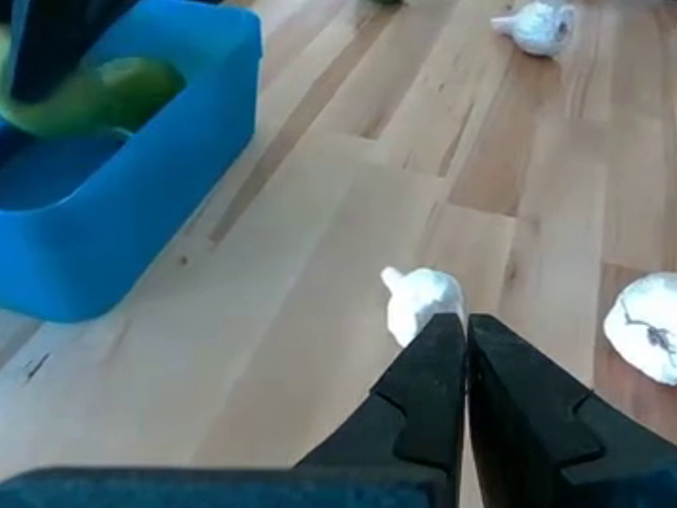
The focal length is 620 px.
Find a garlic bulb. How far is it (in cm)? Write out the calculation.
Pixel: (424, 295)
Opposite edges: (387, 308), (463, 299)
Size in pixels = sqrt((463 - 387)**2 + (308 - 299)**2) = 77 px
Actual size ~ 3.0 cm
Depth = focal length * actual size / size in pixels = 620 * 3.0 / 77 = 24.2 cm
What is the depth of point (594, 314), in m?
0.276
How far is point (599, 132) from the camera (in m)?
0.392
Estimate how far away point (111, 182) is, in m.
0.231
